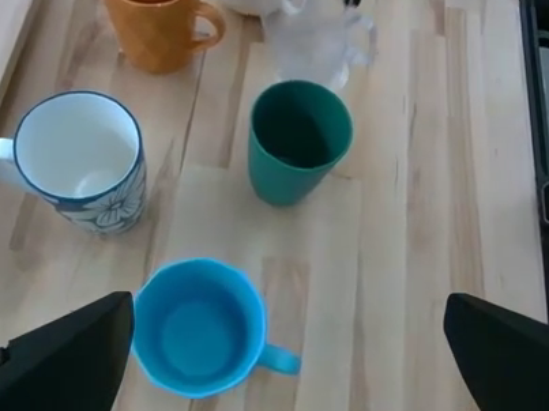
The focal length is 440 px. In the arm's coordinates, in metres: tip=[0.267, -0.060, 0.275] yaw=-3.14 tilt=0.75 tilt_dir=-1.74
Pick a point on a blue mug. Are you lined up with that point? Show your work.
Blue mug: pixel (200, 346)
Where the gripper would land, going straight down: (221, 376)
Gap right in the image ≈ -0.012 m
Gap up in the image ≈ 0.028 m
Image right, in the arm's axes = (cos(yaw), sin(yaw)) = (cos(-3.14), sin(-3.14)) = (-1.000, -0.002)
Image up, in the arm's axes = (-sin(yaw), cos(yaw)) = (0.002, -1.000)
Move = gap right * image right + gap up * image up = -0.012 * (-1.000, -0.002) + 0.028 * (0.002, -1.000) = (0.012, -0.028) m
Goal = tip + move = (0.267, -0.060) + (0.012, -0.028) = (0.279, -0.088) m
Distance to move = sqrt(0.012^2 + (-0.028)^2) = 0.030 m
Lined up (within 0.02 m)? 0.030 >= 0.02, so no
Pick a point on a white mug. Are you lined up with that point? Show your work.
White mug: pixel (71, 159)
Where the gripper would land, going straight down: (221, 376)
Gap right in the image ≈ -0.113 m
Gap up in the image ≈ 0.144 m
Image right, in the arm's axes = (cos(yaw), sin(yaw)) = (cos(-3.14), sin(-3.14)) = (-1.000, -0.002)
Image up, in the arm's axes = (-sin(yaw), cos(yaw)) = (0.002, -1.000)
Move = gap right * image right + gap up * image up = -0.113 * (-1.000, -0.002) + 0.144 * (0.002, -1.000) = (0.113, -0.144) m
Goal = tip + move = (0.267, -0.060) + (0.113, -0.144) = (0.380, -0.204) m
Distance to move = sqrt(0.113^2 + (-0.144)^2) = 0.183 m
Lined up (within 0.02 m)? 0.183 >= 0.02, so no
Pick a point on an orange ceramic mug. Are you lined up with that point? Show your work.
Orange ceramic mug: pixel (155, 11)
Where the gripper would land, going straight down: (221, 376)
Gap right in the image ≈ -0.065 m
Gap up in the image ≈ 0.282 m
Image right, in the arm's axes = (cos(yaw), sin(yaw)) = (cos(-3.14), sin(-3.14)) = (-1.000, -0.002)
Image up, in the arm's axes = (-sin(yaw), cos(yaw)) = (0.002, -1.000)
Move = gap right * image right + gap up * image up = -0.065 * (-1.000, -0.002) + 0.282 * (0.002, -1.000) = (0.066, -0.282) m
Goal = tip + move = (0.267, -0.060) + (0.066, -0.282) = (0.333, -0.342) m
Distance to move = sqrt(0.066^2 + (-0.282)^2) = 0.290 m
Lined up (within 0.02 m)? 0.290 >= 0.02, so no
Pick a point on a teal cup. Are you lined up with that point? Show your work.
Teal cup: pixel (300, 119)
Where the gripper would land, going straight down: (221, 376)
Gap right in the image ≈ 0.061 m
Gap up in the image ≈ 0.209 m
Image right, in the arm's axes = (cos(yaw), sin(yaw)) = (cos(-3.14), sin(-3.14)) = (-1.000, -0.002)
Image up, in the arm's axes = (-sin(yaw), cos(yaw)) = (0.002, -1.000)
Move = gap right * image right + gap up * image up = 0.061 * (-1.000, -0.002) + 0.209 * (0.002, -1.000) = (-0.061, -0.209) m
Goal = tip + move = (0.267, -0.060) + (-0.061, -0.209) = (0.206, -0.269) m
Distance to move = sqrt((-0.061)^2 + (-0.209)^2) = 0.218 m
Lined up (within 0.02 m)? 0.218 >= 0.02, so no
